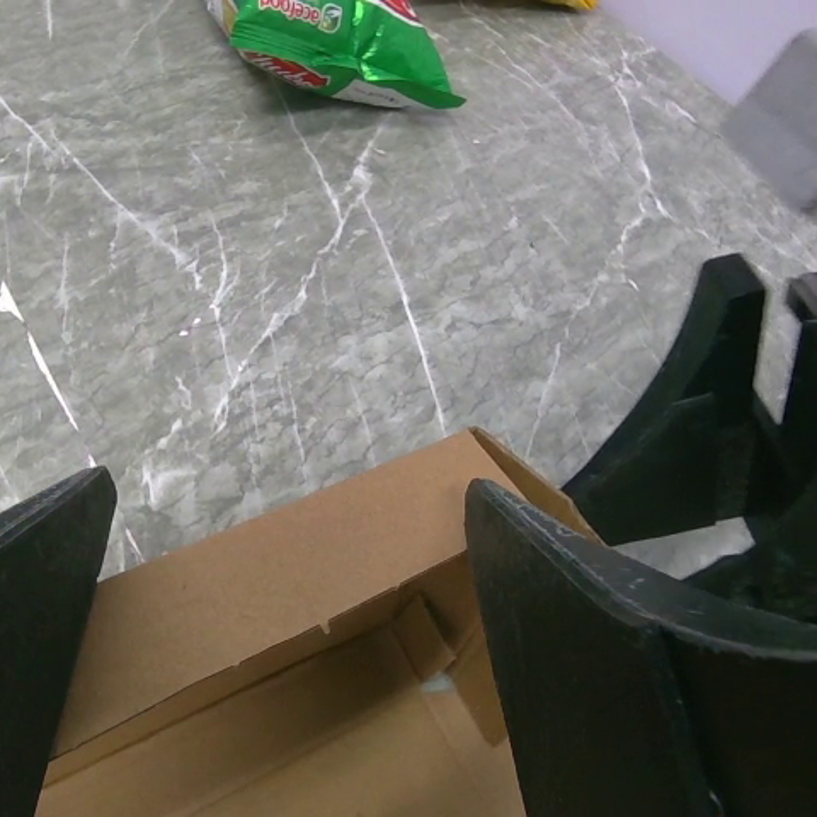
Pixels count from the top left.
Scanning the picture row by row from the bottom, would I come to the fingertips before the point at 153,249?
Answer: Yes
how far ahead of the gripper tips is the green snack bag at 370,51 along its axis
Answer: 367 mm
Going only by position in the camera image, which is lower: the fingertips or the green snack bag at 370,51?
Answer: The fingertips
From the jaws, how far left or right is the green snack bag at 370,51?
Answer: Right by 38 mm
